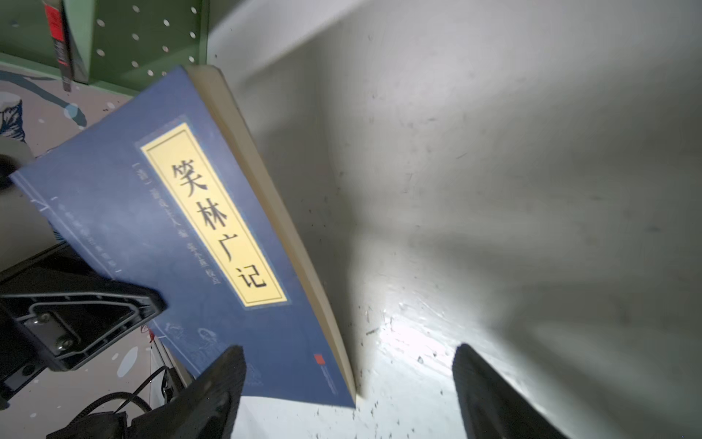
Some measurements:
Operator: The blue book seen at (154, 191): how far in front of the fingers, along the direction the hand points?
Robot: 49 millimeters.
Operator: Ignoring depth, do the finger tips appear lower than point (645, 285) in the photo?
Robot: Yes.
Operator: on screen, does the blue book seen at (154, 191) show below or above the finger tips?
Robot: Above.
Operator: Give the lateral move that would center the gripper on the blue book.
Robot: 95 millimeters left.
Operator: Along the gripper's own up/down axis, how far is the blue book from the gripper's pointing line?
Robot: 45 millimeters up.
